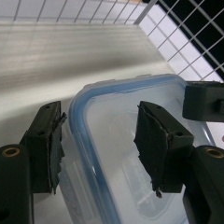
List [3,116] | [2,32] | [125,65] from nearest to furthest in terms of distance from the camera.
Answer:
[3,116]
[2,32]
[125,65]

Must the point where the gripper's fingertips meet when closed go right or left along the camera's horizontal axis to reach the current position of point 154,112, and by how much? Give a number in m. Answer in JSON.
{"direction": "right", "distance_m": 0.026}

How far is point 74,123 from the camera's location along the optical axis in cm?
9.0

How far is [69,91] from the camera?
179mm

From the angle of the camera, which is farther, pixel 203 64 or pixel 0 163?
pixel 203 64

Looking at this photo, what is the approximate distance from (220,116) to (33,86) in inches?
5.45

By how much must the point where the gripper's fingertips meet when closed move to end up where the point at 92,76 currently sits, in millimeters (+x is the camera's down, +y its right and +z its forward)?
(-44, -12, 94)

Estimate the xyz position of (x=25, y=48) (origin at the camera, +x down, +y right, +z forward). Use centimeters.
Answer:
(-5.8, -7.8, 17.4)

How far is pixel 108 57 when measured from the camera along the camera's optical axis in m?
0.24

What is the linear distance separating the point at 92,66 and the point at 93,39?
1.84 inches

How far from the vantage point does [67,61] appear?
0.20m

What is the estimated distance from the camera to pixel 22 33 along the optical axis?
181 millimetres

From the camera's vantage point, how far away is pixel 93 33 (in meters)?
0.25

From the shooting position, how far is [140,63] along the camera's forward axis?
0.27 m

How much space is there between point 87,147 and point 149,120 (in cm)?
3.0

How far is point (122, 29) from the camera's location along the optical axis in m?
0.29

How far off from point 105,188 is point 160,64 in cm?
24.6

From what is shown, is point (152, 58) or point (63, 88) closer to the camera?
point (63, 88)

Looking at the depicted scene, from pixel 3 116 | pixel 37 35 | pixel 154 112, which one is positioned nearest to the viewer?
pixel 154 112

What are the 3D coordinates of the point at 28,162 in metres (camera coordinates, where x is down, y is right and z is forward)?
(0.016, -0.027, 0.062)

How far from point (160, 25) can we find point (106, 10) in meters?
0.13

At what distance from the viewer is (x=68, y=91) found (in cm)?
17.9

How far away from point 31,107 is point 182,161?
0.11 m

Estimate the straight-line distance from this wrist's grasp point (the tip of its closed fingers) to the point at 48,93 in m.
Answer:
0.07

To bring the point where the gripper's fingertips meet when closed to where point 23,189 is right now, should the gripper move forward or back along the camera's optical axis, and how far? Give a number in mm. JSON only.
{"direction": "back", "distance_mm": 62}

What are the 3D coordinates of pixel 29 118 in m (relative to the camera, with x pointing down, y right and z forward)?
(0.005, -0.061, 0.143)

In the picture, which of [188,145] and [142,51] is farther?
[142,51]
